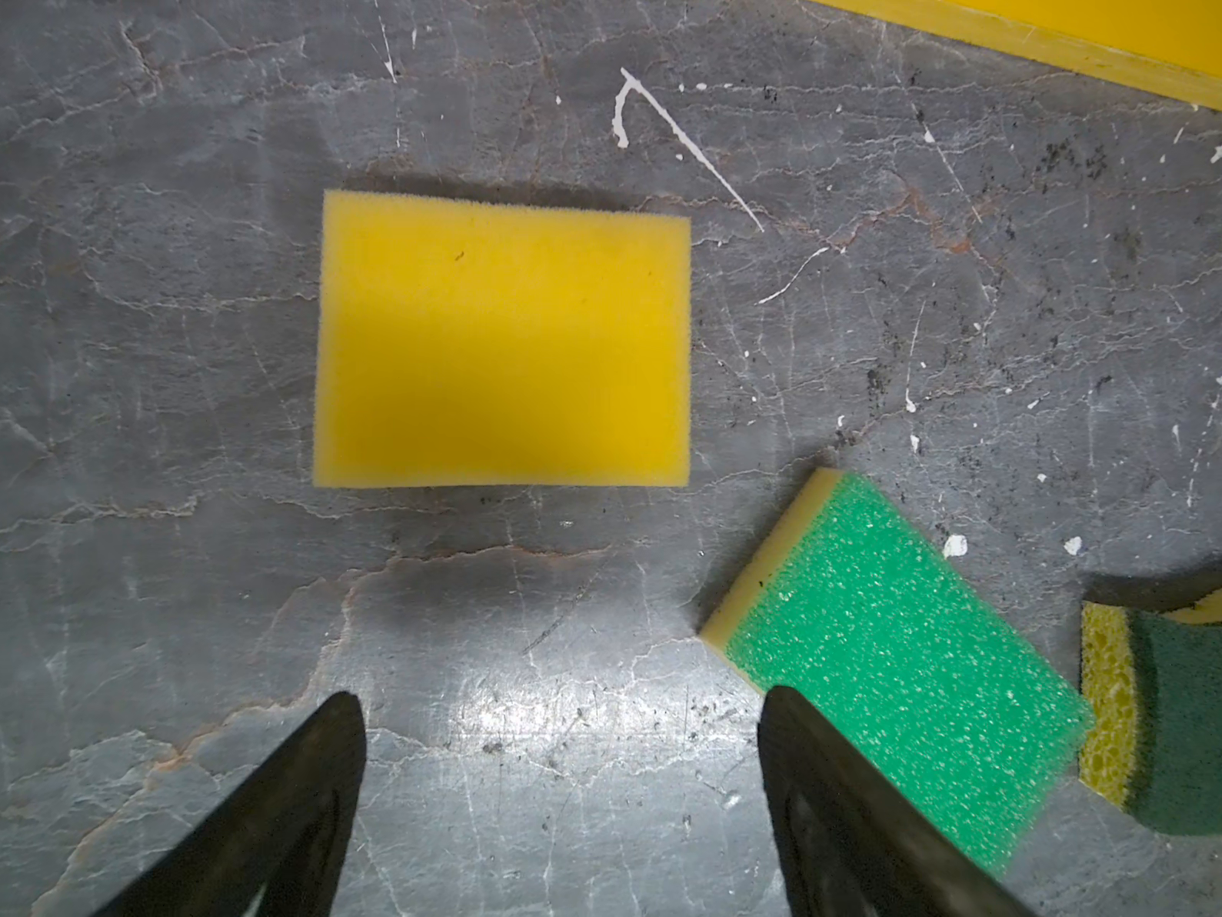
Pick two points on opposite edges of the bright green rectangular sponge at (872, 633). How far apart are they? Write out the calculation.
True size ≈ 11.8 cm
Endpoints: (762, 545), (1056, 779)
Size in the image = √((1056 − 762)² + (779 − 545)²) = 376 px
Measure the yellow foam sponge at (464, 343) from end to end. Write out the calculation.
True size ≈ 9.7 cm
Endpoints: (319, 338), (688, 351)
Size in the image = √((688 − 319)² + (351 − 338)²) = 369 px
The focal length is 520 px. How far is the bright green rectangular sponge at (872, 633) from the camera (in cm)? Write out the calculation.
Distance = focal length × true size / size in the image = 520 × 11.8 / 376 = 16.3 cm
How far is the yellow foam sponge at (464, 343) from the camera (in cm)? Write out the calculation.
Distance = focal length × true size / size in the image = 520 × 9.7 / 369 = 13.7 cm
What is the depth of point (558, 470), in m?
0.138
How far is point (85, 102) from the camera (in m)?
0.149
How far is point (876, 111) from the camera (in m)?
0.189
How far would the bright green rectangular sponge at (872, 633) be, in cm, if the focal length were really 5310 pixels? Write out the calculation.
Distance = focal length × true size / size in the image = 5310 × 11.8 / 376 = 166.6 cm
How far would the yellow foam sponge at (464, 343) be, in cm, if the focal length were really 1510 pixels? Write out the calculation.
Distance = focal length × true size / size in the image = 1510 × 9.7 / 369 = 39.7 cm
